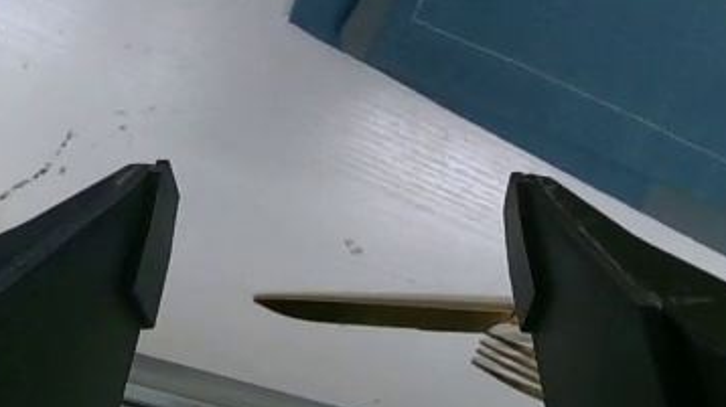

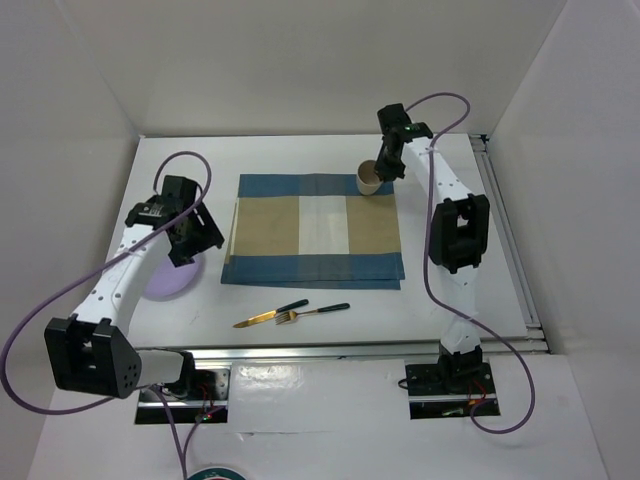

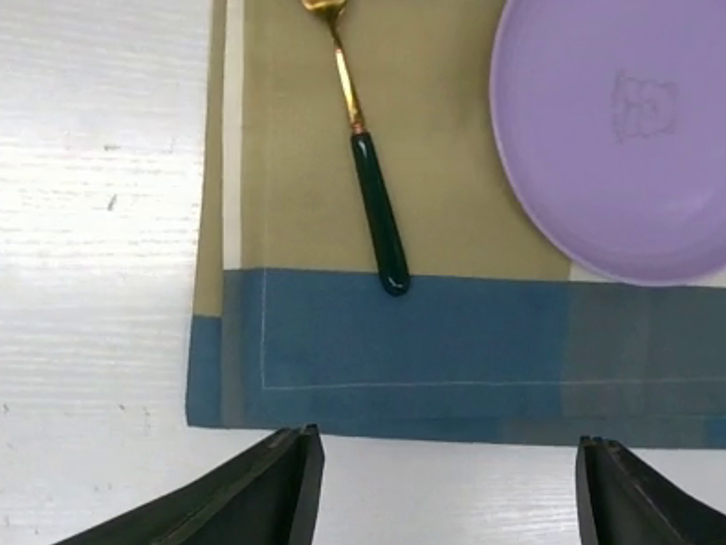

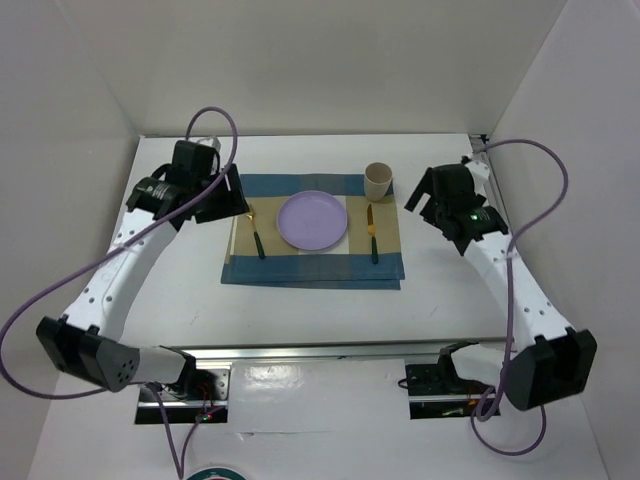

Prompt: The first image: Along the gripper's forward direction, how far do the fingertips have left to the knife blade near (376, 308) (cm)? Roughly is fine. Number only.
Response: 6

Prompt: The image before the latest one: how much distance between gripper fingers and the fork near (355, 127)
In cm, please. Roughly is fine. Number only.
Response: 25

